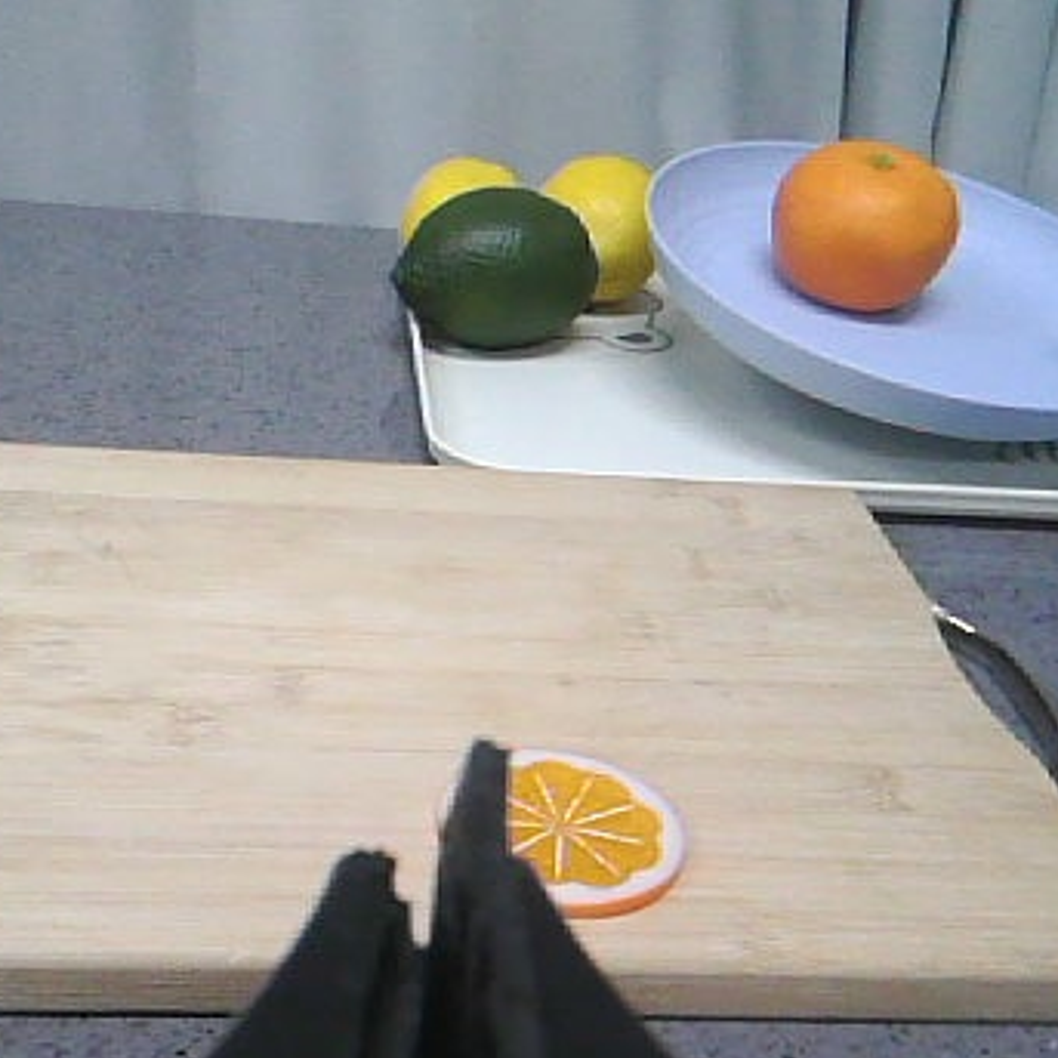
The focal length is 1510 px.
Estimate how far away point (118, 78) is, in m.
0.756
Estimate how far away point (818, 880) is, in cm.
35.3
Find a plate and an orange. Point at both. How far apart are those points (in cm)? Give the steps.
Plate: at (991, 356), depth ~ 62.5 cm
Orange: at (868, 217), depth ~ 59.9 cm
Difference in the image plane ~ 7.7 cm
Depth difference = 62.5 - 59.9 = 2.6 cm
Straight-line distance = sqrt(difference in the image plane**2 + depth difference**2) = sqrt(7.7**2 + 2.6**2) = 8.1 cm
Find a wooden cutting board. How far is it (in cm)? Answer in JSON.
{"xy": [94, 701], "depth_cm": 38.7}
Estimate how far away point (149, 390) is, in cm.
59.9
